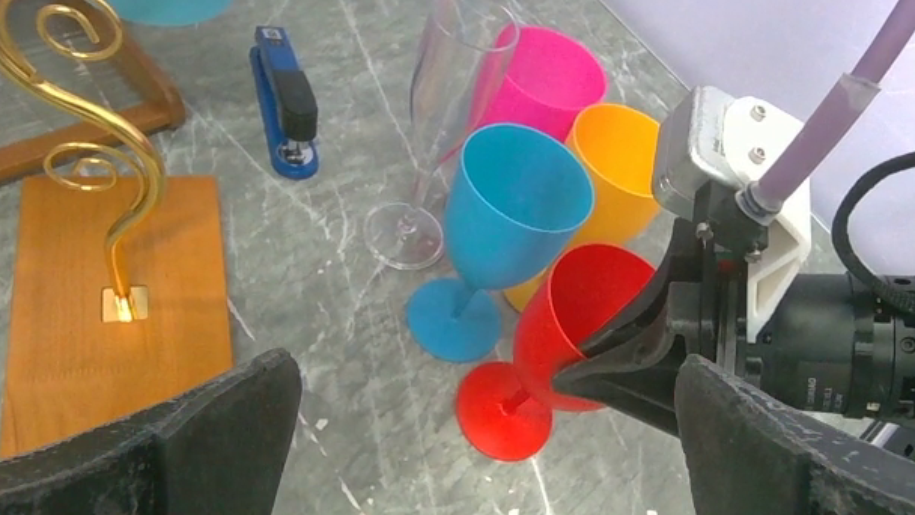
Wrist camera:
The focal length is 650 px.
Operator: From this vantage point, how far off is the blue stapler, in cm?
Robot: That's 49.4cm.
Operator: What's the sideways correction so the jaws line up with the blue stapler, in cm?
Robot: From here, 17.0cm to the left.
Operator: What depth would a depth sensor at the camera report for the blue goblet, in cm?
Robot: Somewhere near 37.0cm.
